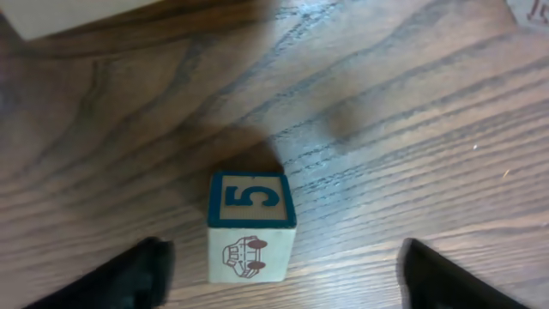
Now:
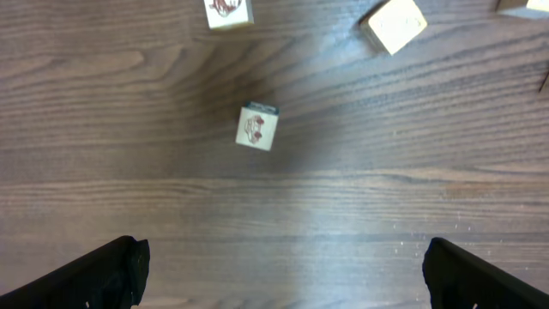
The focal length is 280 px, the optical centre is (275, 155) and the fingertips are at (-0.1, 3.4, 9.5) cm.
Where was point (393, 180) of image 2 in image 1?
[484, 236]
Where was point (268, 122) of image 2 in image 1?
[276, 242]
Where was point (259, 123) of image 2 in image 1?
[256, 247]
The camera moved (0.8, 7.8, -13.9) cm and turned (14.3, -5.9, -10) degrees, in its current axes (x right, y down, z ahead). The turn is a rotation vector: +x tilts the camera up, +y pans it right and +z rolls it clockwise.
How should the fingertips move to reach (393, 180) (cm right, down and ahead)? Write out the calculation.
Same point in image 1: (484, 236)
Lens distortion: small
Without the rotation = (484, 236) rotated by (-14.3, 5.9, 10) degrees = (539, 381)
Shift in y = 381 - 180 = 201 px
Pixels from centre = 381 - 155 = 226 px
Depth = (focal length × move down - pixels from centre × move ahead) / shift = (280 × 7.8 - 226 × (-13.9)) / 201 = (2184 - (-3141.4)) / 201 = 5325.4 / 201 = 26.5 cm
Right of the camera = (x - centre x) × depth / focal length = (393 - 275) × 26.5 / 280 = 11.2 cm
Down from the camera = (y - centre y) × depth / focal length = (180 - 155) × 26.5 / 280 = 2.4 cm
From the fingertips = (right, down, depth) - fingertips = (11.2, 2.4, 26.5) - (-0.1, 3.4, 9.5) = (11.3, -1.0, 17.0) cm
If I closed now, would that point be between the fingertips? no
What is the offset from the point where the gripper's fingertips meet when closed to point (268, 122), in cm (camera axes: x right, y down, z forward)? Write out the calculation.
Same point in image 1: (276, 242)
Lens distortion: small
Without the rotation = (276, 242) rotated by (-14.3, 5.9, 10) degrees = (283, 328)
Shift in y = 328 - 122 = 206 px
Pixels from centre = 328 - 155 = 173 px
Depth = (focal length × move down - pixels from centre × move ahead) / shift = (280 × 7.8 - 173 × (-13.9)) / 206 = (2184 - (-2404.7)) / 206 = 4588.7 / 206 = 22.3 cm
Right of the camera = (x - centre x) × depth / focal length = (268 - 275) × 22.3 / 280 = -0.6 cm
Down from the camera = (y - centre y) × depth / focal length = (122 - 155) × 22.3 / 280 = -2.6 cm
From the fingertips = (right, down, depth) - fingertips = (-0.6, -2.6, 22.3) - (-0.1, 3.4, 9.5) = (-0.5, -6.0, 12.8) cm
If I closed now, would that point be between the fingertips? no
